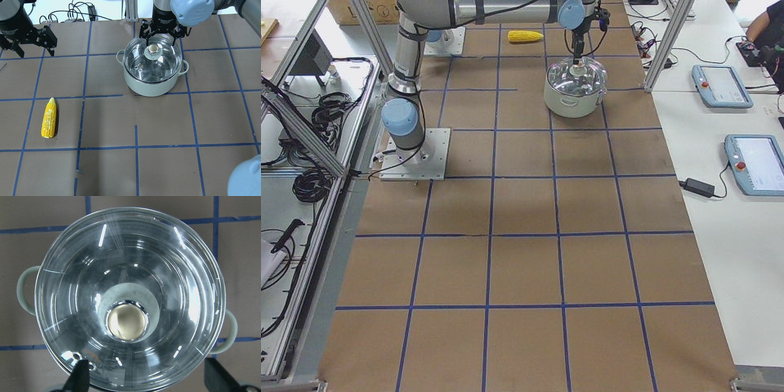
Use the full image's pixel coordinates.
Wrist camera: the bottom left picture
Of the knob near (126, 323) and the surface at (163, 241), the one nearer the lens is the knob near (126, 323).
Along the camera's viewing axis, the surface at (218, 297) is 242 mm out.
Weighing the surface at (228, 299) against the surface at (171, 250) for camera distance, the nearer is the surface at (171, 250).
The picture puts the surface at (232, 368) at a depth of 395 mm.
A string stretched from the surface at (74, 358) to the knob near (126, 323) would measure 133 mm.
